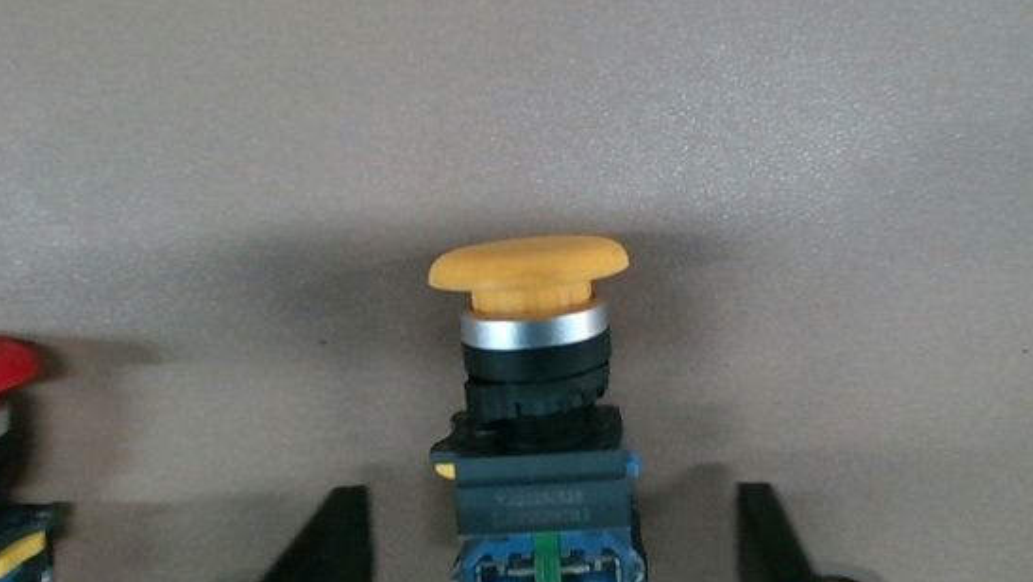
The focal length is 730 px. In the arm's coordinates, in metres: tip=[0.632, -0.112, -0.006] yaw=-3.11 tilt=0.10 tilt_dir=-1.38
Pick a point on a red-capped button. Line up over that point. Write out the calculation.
Red-capped button: at (16, 365)
Where the gripper would land: (553, 507)
Error right in the image ≈ -0.116 m
Error up in the image ≈ 0.035 m
Image right, in the arm's axes = (cos(yaw), sin(yaw)) = (cos(-3.11), sin(-3.11)) = (-1.000, -0.032)
Image up, in the arm's axes = (-sin(yaw), cos(yaw)) = (0.032, -1.000)
Move = error right · image right + error up · image up = -0.116 · (-1.000, -0.032) + 0.035 · (0.032, -1.000) = (0.117, -0.031) m
New position = tip + move = (0.632, -0.112) + (0.117, -0.031) = (0.749, -0.143) m
Length of the move = √(0.117² + (-0.031)²) = 0.121 m
Lined up before the move (within 0.02 m)? 0.121 ≥ 0.02, so no
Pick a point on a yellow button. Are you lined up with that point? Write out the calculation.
Yellow button: at (524, 276)
Where the gripper would land: (553, 507)
Error right in the image ≈ -0.004 m
Error up in the image ≈ 0.053 m
Image right, in the arm's axes = (cos(yaw), sin(yaw)) = (cos(-3.11), sin(-3.11)) = (-1.000, -0.032)
Image up, in the arm's axes = (-sin(yaw), cos(yaw)) = (0.032, -1.000)
Move = error right · image right + error up · image up = -0.004 · (-1.000, -0.032) + 0.053 · (0.032, -1.000) = (0.006, -0.053) m
New position = tip + move = (0.632, -0.112) + (0.006, -0.053) = (0.638, -0.165) m
Length of the move = √(0.006² + (-0.053)²) = 0.053 m
Lined up (within 0.02 m)? 0.053 ≥ 0.02, so no
